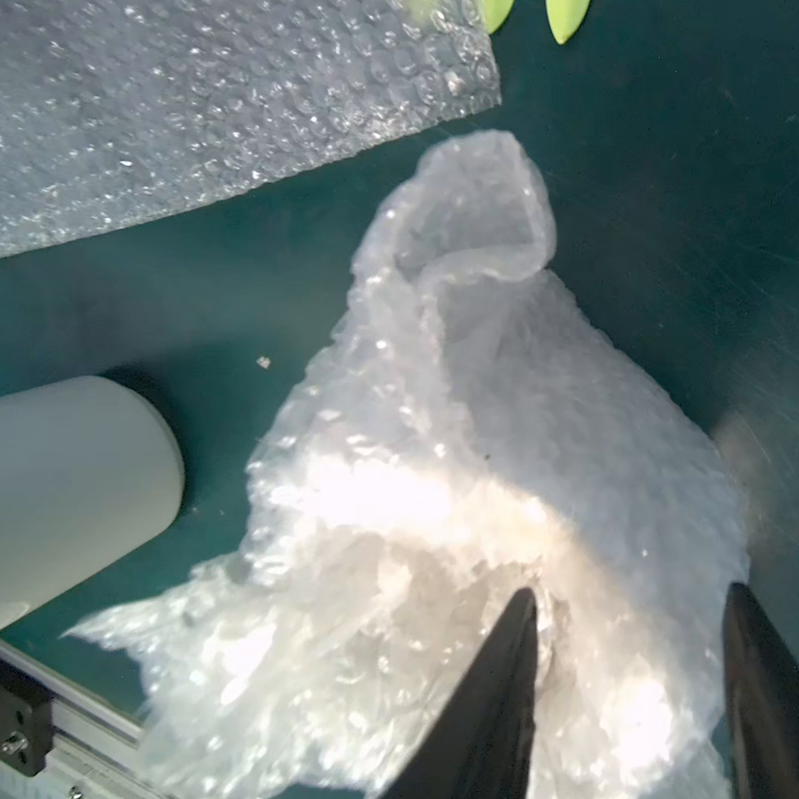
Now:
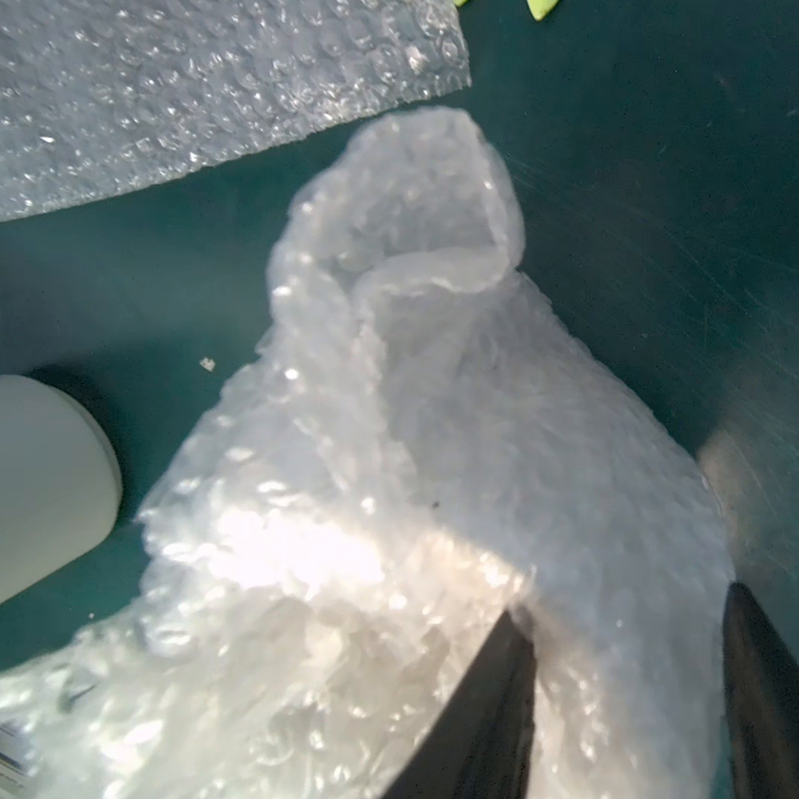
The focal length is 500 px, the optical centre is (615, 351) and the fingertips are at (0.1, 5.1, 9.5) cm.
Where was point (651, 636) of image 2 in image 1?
[672, 567]
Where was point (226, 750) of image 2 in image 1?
[314, 666]
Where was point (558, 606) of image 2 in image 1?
[592, 537]
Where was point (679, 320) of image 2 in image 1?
[692, 310]
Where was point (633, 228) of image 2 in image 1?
[649, 227]
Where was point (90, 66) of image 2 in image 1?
[166, 97]
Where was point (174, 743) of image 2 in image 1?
[277, 652]
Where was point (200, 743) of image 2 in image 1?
[296, 656]
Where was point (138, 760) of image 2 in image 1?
[250, 664]
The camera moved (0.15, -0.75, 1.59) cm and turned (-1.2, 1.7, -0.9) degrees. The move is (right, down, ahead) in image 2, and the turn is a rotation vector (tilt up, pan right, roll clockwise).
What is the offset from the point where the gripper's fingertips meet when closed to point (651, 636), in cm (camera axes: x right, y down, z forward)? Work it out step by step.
Match in image 1: (672, 567)
Lens distortion: small
Corrected for the turn = (672, 567) rotated by (1.2, -1.7, 0.9) degrees = (653, 555)
Shift in y = 555 - 636 = -81 px
Pixels from centre = 555 - 351 = 204 px
Depth = (focal length × move down - pixels from centre × move ahead) / shift = (500 × (-0.75) - 204 × 1.59) / (-81) = (-375 - 324.36) / (-81) = -699.36 / (-81) = 8.6 cm
Right of the camera ≈ 0.6 cm
Down from the camera ≈ 4.6 cm
From the fingertips = (right, down, depth) - fingertips = (0.6, 4.6, 8.6) - (0.1, 5.1, 9.5) = (0.5, -0.5, -0.9) cm
Would closing now pinch that exact spot? yes
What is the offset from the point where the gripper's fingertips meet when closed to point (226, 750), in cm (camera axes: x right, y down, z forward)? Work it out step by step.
Match in image 1: (314, 666)
Lens distortion: small
Corrected for the turn = (314, 666) rotated by (1.2, -1.7, 0.9) degrees = (293, 652)
Shift in y = 652 - 750 = -98 px
Pixels from centre = 652 - 351 = 301 px
Depth = (focal length × move down - pixels from centre × move ahead) / shift = (500 × (-0.75) - 301 × 1.59) / (-98) = (-375 - 478.59) / (-98) = -853.59 / (-98) = 8.7 cm
Right of the camera ≈ -6.8 cm
Down from the camera ≈ 6.5 cm
From the fingertips = (right, down, depth) - fingertips = (-6.8, 6.5, 8.7) - (0.1, 5.1, 9.5) = (-6.9, 1.4, -0.8) cm
Would closing now pinch that exact spot? no
